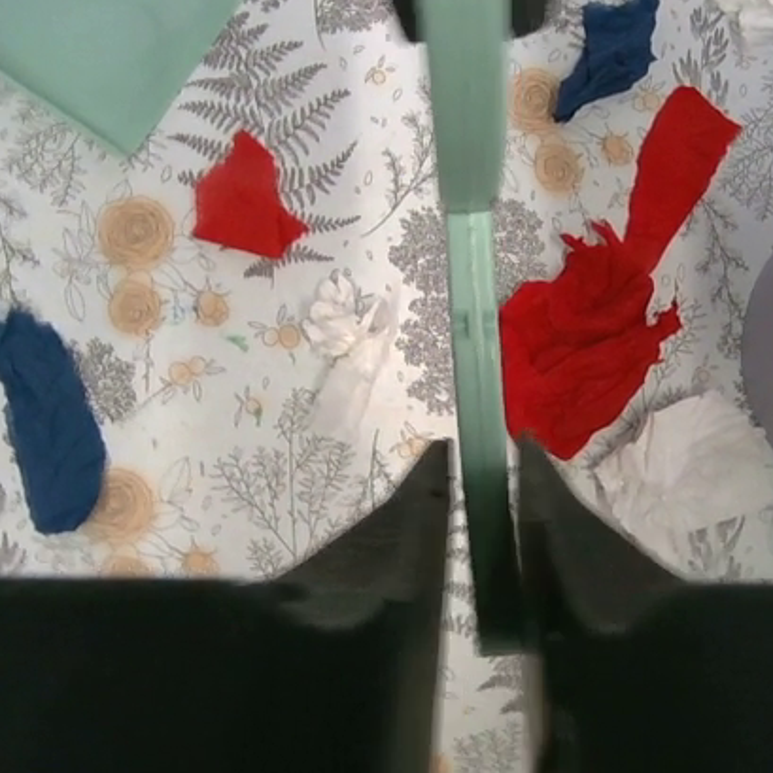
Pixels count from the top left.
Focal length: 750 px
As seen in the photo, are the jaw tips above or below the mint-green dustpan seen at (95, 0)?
below
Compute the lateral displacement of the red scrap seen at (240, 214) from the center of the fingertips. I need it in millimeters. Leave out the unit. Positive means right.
-136
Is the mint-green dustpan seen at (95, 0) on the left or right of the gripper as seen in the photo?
left
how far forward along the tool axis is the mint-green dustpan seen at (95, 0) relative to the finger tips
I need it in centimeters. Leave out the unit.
32.4
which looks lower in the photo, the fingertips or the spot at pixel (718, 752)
the spot at pixel (718, 752)
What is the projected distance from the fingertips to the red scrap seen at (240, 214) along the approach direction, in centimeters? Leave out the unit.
23.7
